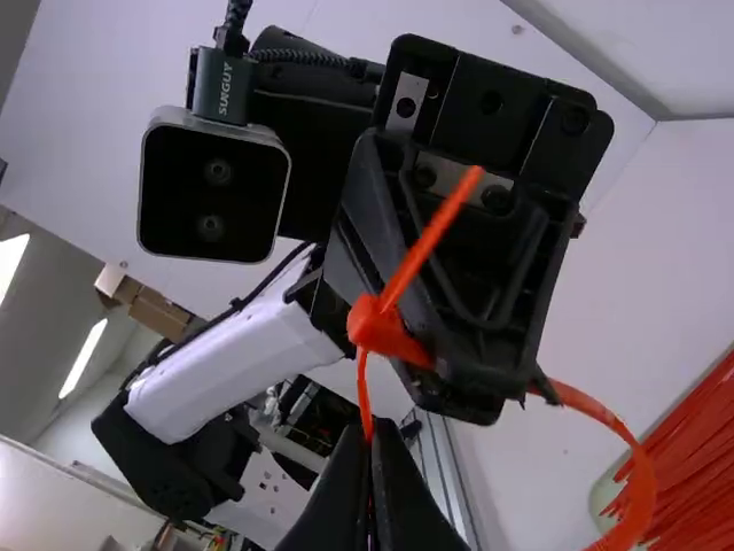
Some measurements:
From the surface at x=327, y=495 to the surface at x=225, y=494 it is 35.4 cm.
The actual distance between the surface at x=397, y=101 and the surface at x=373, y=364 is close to 83.8 cm.
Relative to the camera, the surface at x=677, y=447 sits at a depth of 44.2 cm.
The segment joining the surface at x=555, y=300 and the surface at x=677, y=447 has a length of 36.5 cm.
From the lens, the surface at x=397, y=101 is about 13.4 cm away.
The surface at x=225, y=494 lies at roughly 36.7 cm from the camera.
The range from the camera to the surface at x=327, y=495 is 6.3 cm.
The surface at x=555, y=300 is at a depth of 78.2 cm.
